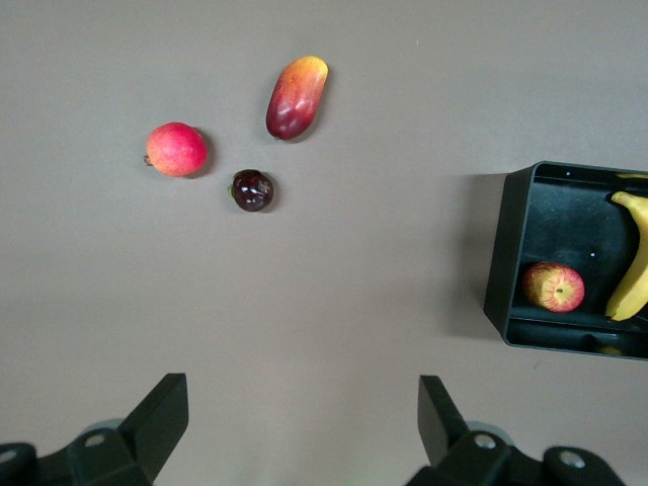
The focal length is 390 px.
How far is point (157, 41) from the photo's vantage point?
570 mm

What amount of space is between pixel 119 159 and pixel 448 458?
2.087ft

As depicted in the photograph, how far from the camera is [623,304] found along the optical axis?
569 mm

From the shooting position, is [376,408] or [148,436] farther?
[376,408]

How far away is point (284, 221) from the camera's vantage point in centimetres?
60.1

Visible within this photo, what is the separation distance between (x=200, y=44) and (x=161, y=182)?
0.695 feet

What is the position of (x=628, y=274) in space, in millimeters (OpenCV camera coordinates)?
(451, 41, 583)

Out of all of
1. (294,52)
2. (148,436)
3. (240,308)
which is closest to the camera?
(148,436)

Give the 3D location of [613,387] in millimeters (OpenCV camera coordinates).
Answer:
(459, 225, 625)

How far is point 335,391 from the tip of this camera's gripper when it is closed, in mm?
506

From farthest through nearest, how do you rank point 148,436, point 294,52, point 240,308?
point 240,308, point 294,52, point 148,436

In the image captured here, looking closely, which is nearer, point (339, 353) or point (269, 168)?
point (269, 168)

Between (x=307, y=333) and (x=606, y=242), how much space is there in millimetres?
480

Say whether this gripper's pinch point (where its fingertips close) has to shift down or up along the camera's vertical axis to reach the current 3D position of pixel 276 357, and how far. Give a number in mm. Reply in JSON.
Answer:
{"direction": "down", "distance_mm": 117}

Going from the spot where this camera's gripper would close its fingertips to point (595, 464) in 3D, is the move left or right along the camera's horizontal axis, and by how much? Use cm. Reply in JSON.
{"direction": "right", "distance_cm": 7.5}

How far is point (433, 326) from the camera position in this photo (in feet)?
2.030

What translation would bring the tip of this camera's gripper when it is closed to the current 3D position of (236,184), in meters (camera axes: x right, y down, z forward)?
(-0.116, -0.150, 0.383)

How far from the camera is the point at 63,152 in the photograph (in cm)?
59.8

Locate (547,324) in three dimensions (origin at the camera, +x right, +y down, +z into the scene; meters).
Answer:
(0.344, 0.121, 0.609)

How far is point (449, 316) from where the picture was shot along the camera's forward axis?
616 mm

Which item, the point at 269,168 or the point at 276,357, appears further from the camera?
the point at 276,357

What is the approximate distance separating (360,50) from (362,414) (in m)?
0.566

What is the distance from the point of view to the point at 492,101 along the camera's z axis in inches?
22.31

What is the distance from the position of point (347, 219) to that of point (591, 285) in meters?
0.391

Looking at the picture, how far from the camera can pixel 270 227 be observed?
60.4cm

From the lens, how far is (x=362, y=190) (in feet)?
1.937

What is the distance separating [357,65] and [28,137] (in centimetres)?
51.1
